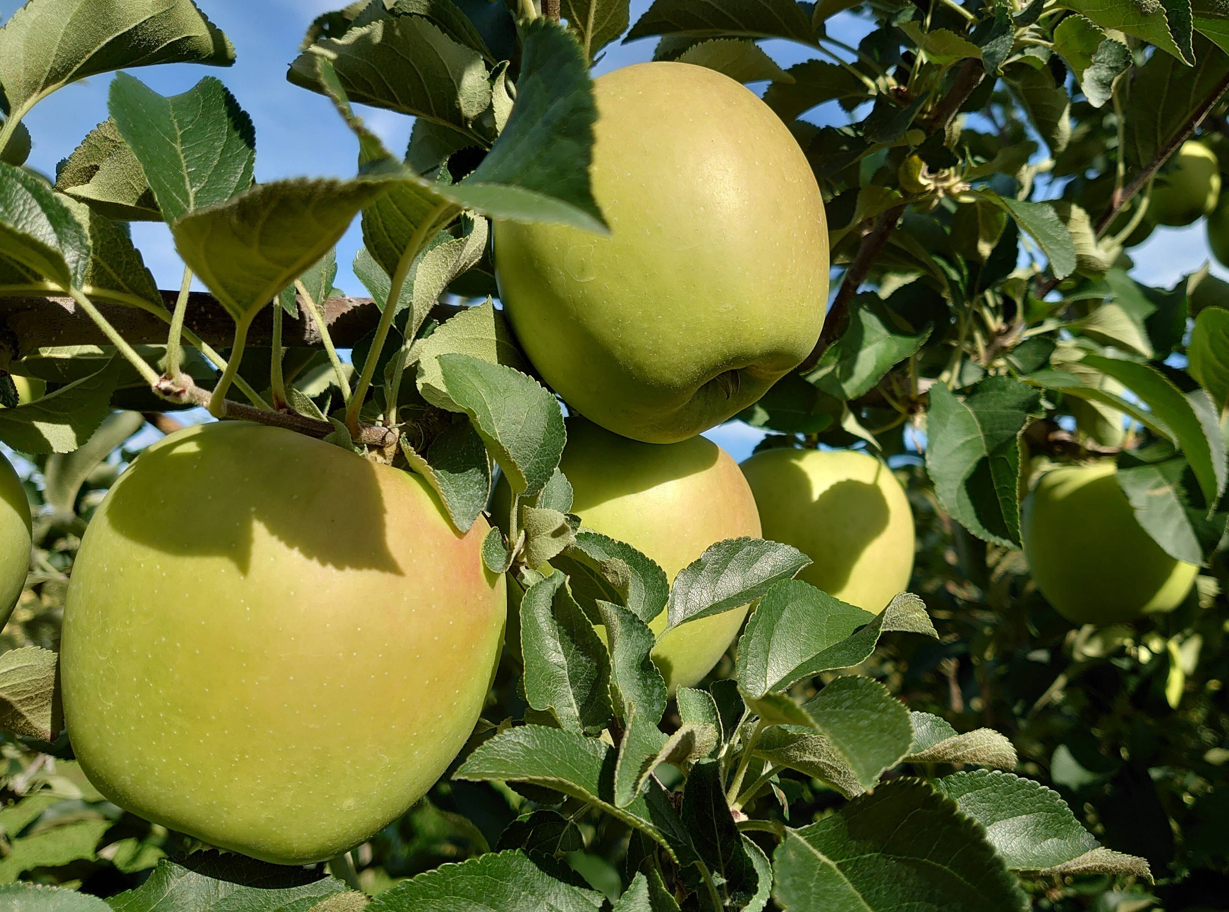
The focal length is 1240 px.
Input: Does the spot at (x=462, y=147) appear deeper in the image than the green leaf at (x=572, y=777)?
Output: yes
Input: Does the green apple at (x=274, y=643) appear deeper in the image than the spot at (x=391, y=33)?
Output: no
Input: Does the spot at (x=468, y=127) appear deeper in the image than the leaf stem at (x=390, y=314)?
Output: yes
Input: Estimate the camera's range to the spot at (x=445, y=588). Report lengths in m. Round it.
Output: Somewhere near 0.24 meters.
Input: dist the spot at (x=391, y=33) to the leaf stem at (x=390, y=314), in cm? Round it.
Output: They're about 9 centimeters apart.
